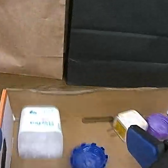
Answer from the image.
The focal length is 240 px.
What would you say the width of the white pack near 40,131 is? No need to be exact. 6 centimeters
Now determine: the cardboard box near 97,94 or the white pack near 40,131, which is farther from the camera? the cardboard box
